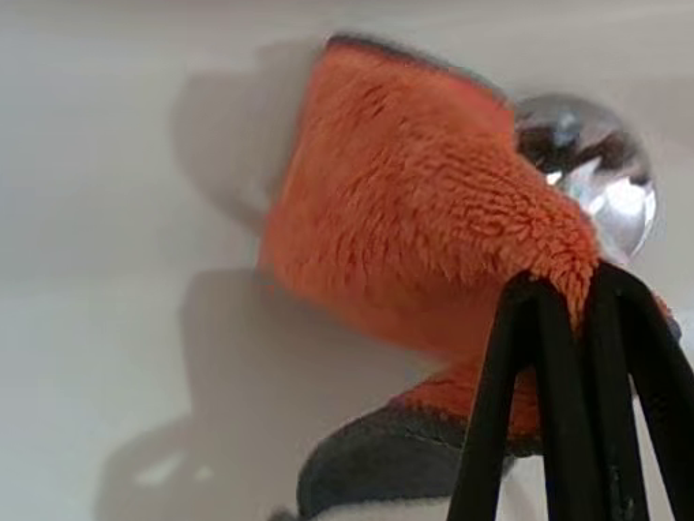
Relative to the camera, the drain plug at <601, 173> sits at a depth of 12.4 inches.
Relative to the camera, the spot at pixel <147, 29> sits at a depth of 11.1 inches.
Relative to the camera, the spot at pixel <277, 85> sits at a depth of 11.7 inches.
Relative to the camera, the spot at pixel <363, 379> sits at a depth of 11.0 inches.
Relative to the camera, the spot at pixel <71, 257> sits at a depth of 10.5 inches.
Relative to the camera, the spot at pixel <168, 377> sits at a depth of 10.5 inches.
